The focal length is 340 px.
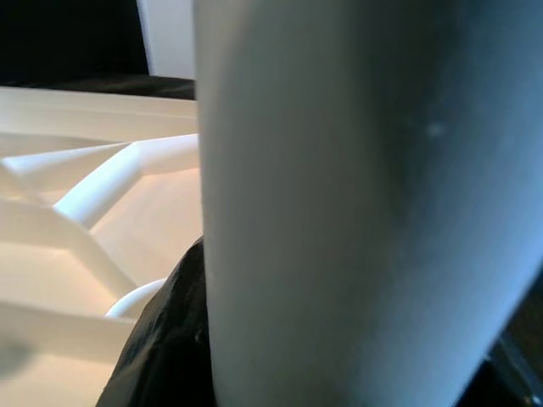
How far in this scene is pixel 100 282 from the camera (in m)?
0.182

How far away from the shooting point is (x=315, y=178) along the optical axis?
0.150 feet

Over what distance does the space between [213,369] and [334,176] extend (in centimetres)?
4.1

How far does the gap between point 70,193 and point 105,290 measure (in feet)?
0.251

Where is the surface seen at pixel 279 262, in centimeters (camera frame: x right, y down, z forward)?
(0.1, 1.0, 5.2)

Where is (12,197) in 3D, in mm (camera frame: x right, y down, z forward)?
(-178, -1, 235)

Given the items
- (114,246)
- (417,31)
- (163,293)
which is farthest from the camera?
(114,246)

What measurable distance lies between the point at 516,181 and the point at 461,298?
2.0 cm

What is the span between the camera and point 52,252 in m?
0.204

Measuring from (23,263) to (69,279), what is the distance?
0.035 metres

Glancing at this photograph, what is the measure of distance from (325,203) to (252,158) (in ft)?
0.038

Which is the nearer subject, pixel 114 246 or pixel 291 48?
pixel 291 48

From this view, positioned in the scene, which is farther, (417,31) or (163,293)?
(163,293)

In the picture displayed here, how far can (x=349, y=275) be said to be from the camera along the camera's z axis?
1.96 inches

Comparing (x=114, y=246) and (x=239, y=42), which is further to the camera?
(x=114, y=246)

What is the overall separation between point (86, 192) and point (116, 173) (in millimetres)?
34

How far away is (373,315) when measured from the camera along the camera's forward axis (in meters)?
0.052

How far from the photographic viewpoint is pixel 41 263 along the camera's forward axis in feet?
0.644

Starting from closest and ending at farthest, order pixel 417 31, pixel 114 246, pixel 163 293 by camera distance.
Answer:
pixel 417 31
pixel 163 293
pixel 114 246

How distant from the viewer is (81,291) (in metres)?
0.177

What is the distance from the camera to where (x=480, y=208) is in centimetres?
4.7

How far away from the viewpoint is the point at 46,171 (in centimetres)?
25.0

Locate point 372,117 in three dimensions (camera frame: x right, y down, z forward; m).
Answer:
(0.012, -0.010, 0.041)
